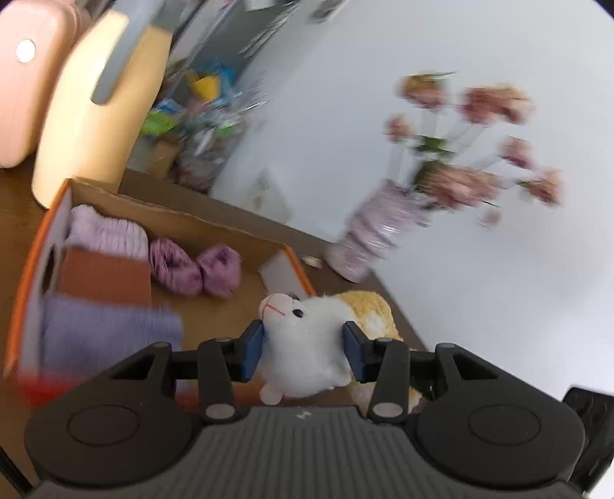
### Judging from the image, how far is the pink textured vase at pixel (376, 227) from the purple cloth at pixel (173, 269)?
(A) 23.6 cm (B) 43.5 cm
(B)

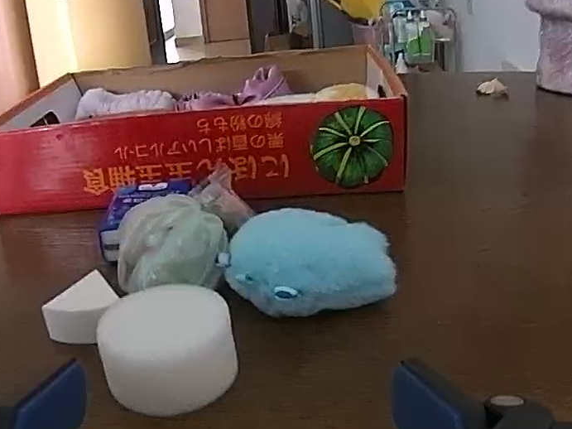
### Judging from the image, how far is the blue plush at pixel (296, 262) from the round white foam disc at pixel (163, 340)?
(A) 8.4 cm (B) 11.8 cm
(A)

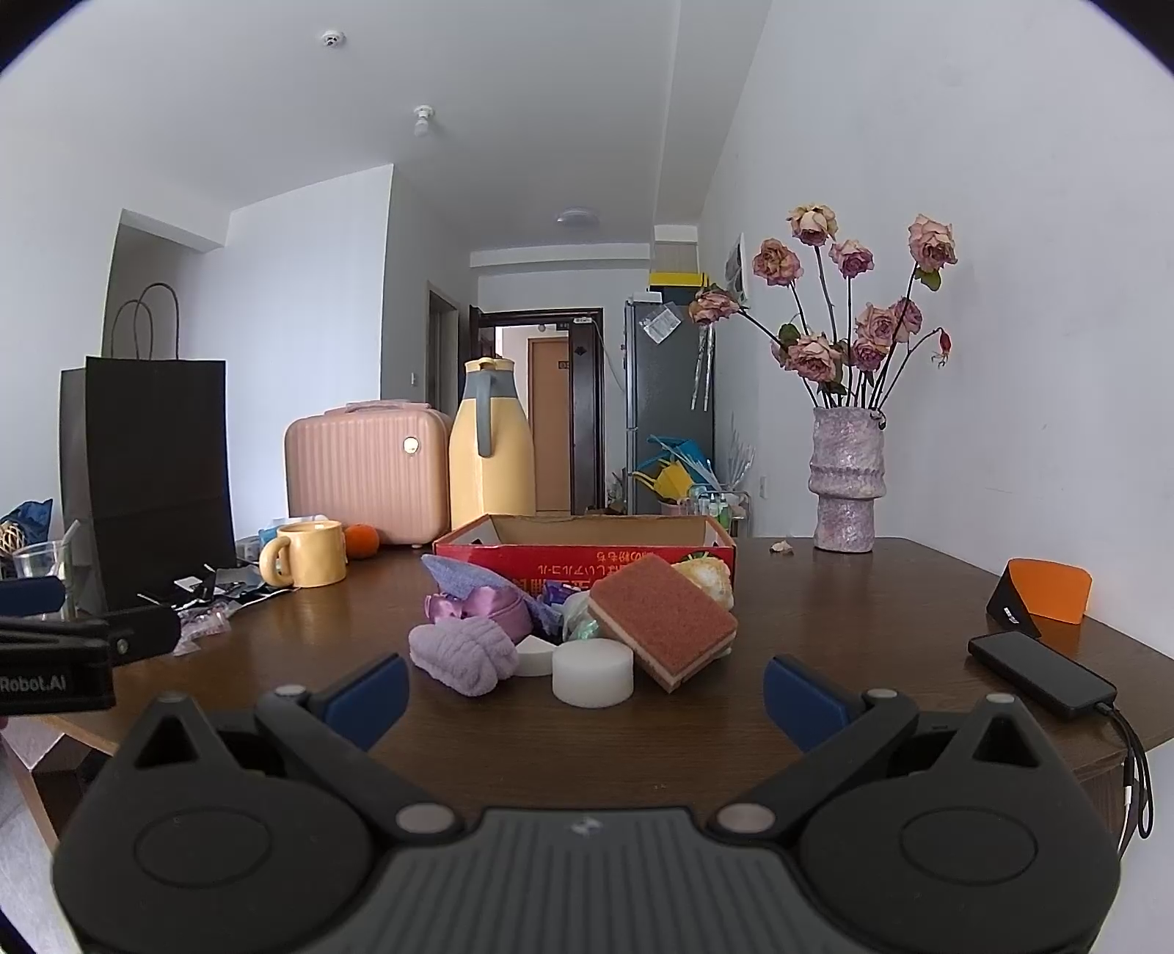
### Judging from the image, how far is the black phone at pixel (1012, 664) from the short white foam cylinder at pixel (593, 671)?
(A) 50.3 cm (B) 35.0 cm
(B)

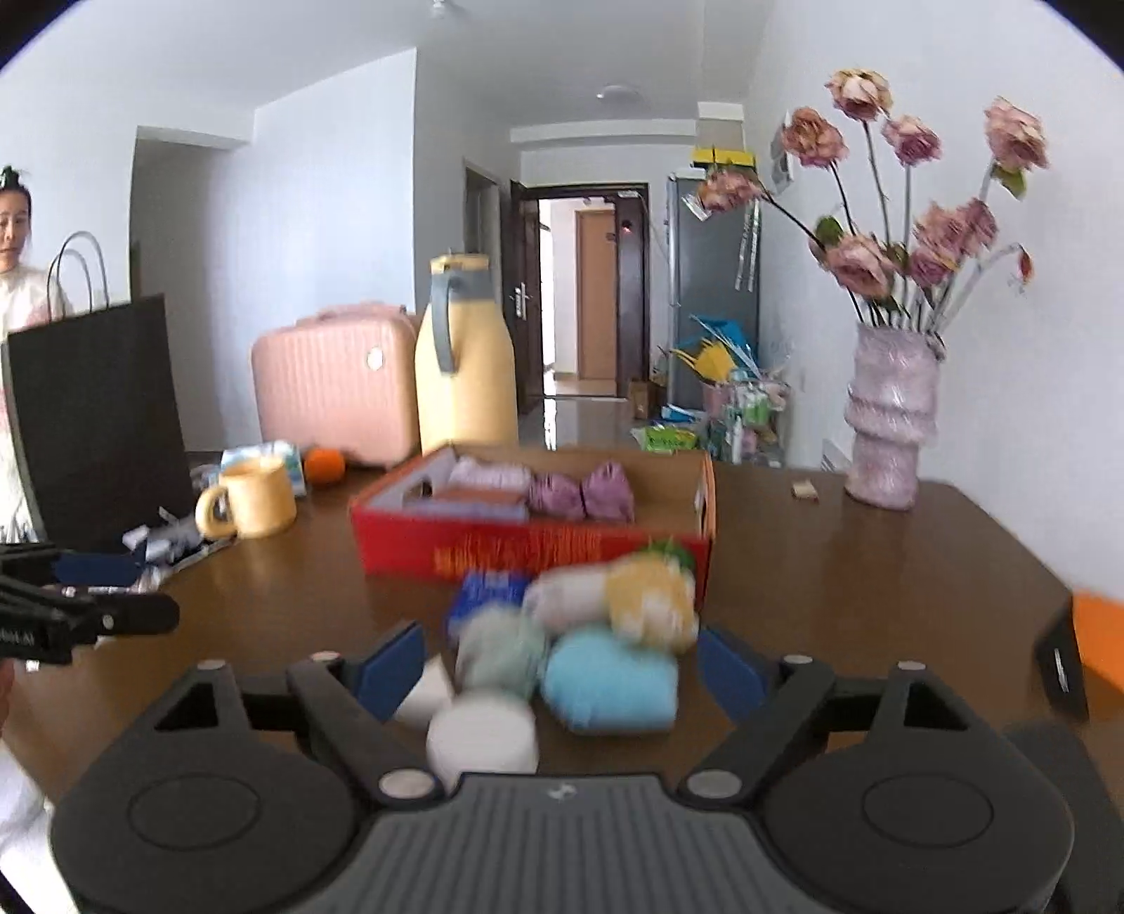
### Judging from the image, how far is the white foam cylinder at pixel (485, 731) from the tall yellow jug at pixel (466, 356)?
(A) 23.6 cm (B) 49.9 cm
(B)

